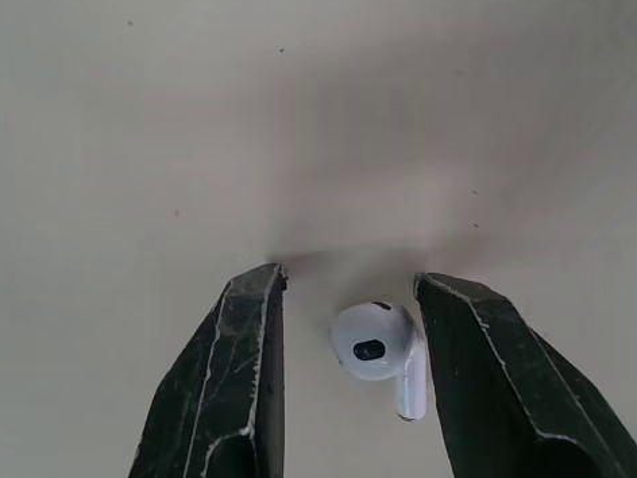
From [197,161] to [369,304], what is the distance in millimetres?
43

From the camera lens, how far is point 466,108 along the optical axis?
0.305 ft

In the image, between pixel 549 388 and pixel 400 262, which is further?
pixel 400 262

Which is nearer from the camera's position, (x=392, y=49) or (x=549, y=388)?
(x=549, y=388)

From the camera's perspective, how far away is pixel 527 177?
3.91 inches

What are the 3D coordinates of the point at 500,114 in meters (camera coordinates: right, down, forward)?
(0.032, -0.022, 0.093)

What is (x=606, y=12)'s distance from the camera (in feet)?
0.276

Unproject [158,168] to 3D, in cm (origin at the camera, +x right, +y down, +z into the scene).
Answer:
(-3.0, -1.3, 10.0)

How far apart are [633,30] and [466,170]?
35 millimetres

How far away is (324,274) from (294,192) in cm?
1.7

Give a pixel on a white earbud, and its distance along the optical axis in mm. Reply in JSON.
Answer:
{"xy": [374, 343], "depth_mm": 104}

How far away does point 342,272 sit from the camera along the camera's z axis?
103mm

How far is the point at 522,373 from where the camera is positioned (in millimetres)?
66

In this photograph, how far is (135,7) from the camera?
0.280 feet

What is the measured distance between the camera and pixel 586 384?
0.066 m

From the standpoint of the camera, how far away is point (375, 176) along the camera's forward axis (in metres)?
0.101

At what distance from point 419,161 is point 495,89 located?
1.8 cm
